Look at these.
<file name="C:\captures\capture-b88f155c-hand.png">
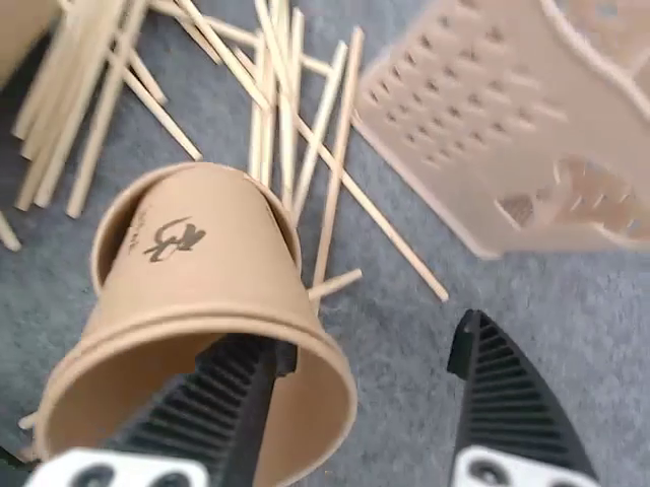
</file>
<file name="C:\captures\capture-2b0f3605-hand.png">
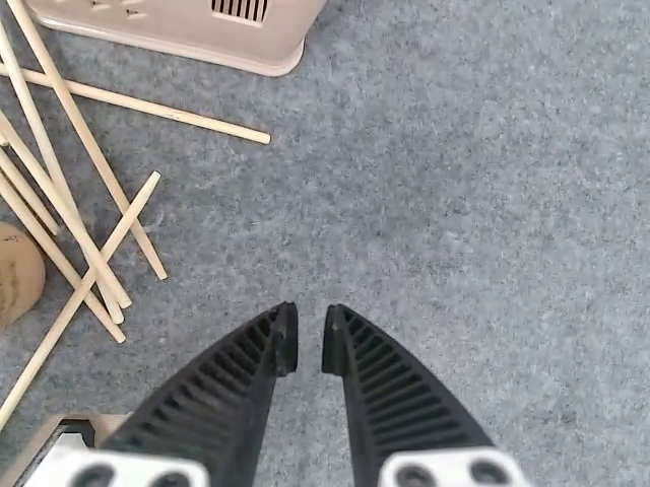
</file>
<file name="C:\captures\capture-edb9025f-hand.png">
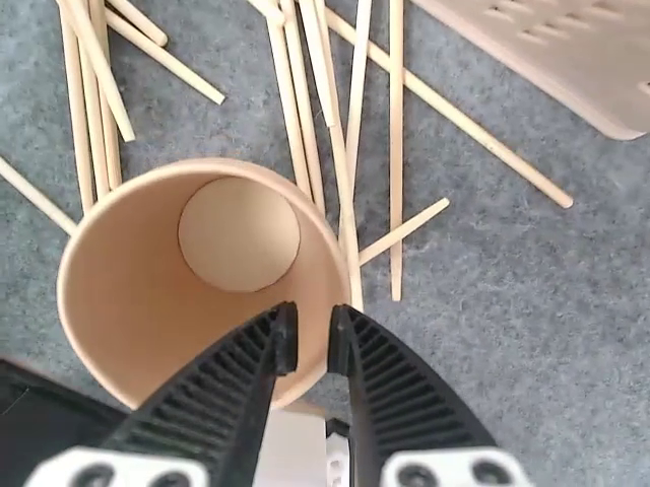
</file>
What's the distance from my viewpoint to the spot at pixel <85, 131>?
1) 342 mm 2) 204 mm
2
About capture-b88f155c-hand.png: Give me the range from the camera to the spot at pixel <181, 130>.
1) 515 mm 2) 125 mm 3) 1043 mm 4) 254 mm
4
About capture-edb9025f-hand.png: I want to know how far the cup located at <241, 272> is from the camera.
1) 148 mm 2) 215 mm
2
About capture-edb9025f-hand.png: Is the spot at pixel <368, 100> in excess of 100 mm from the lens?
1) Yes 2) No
1
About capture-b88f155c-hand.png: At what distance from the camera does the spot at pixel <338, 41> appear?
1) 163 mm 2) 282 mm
2
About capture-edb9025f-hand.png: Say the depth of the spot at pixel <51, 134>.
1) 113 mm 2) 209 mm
2
